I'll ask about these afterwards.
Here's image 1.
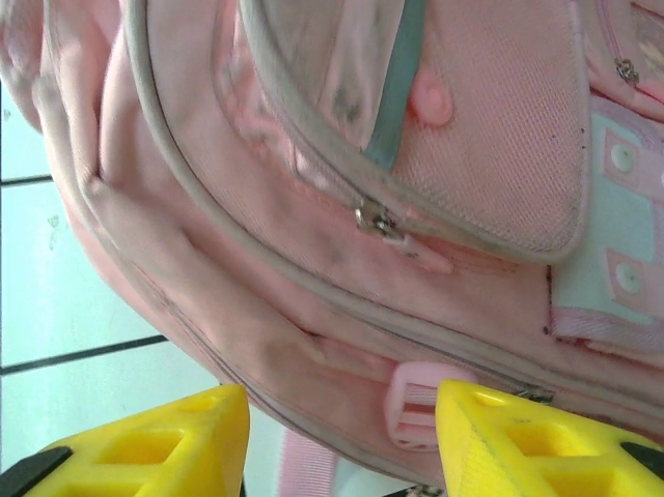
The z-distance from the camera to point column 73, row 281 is 8.1 inches.
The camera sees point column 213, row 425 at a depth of 2.8 inches.
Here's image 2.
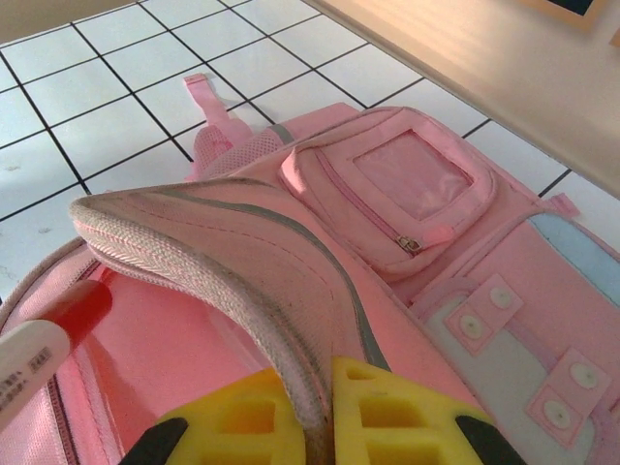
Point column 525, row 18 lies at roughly 15.0 inches from the camera.
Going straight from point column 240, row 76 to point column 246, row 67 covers 0.8 inches.
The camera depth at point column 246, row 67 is 19.2 inches.
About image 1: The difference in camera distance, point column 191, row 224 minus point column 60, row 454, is 2.4 inches.
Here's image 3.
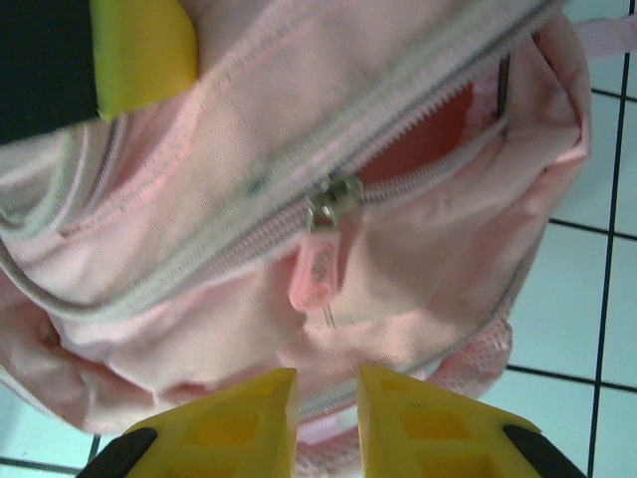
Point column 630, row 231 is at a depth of 10.5 inches.
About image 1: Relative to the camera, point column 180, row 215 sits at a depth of 4.9 inches.
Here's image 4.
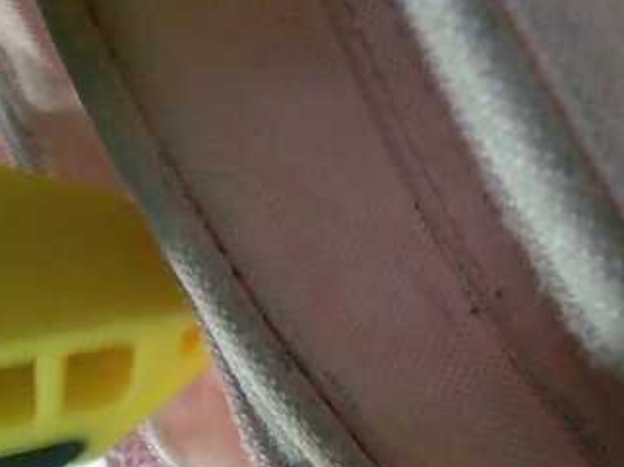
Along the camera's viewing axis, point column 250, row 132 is 3.5 inches out.
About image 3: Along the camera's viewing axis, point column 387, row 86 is 3.7 inches out.
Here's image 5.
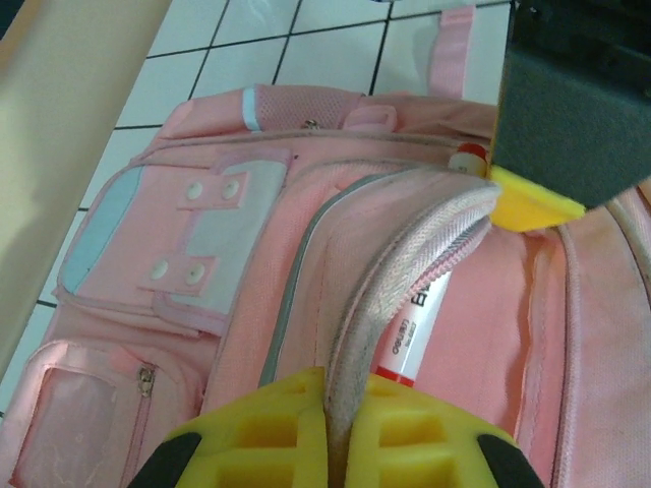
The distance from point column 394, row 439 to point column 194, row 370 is 7.2 inches.
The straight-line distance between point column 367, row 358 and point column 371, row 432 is 0.6 inches.
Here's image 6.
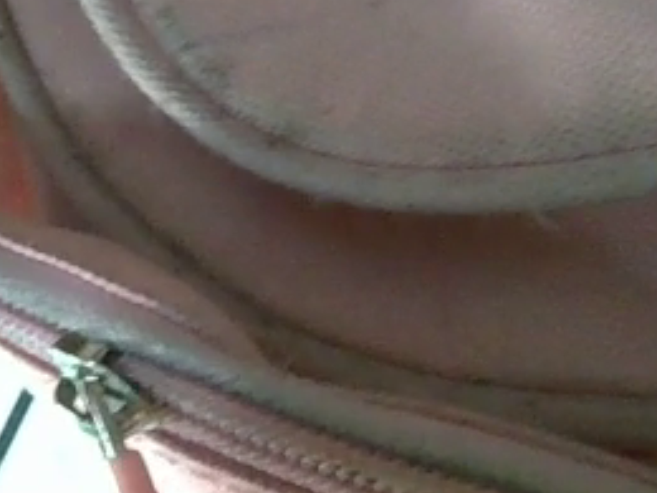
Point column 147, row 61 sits 4.4 inches from the camera.
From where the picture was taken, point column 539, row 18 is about 4.0 inches away.
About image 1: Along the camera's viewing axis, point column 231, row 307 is 5.0 inches out.
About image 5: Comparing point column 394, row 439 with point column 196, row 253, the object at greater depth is point column 196, row 253.
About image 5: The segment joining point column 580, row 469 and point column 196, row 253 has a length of 8.7 inches.
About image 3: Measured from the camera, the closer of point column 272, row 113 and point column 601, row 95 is point column 272, row 113.
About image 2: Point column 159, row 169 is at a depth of 15.3 inches.
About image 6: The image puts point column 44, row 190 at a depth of 5.0 inches.
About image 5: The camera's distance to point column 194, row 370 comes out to 9.0 inches.
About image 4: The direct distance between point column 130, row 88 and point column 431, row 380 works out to 1.9 inches.
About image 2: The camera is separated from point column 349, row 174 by 12.0 inches.
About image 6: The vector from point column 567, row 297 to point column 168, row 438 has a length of 1.7 inches.
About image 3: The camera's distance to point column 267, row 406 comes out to 2.8 inches.
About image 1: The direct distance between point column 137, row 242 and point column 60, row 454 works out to 2.8 inches.
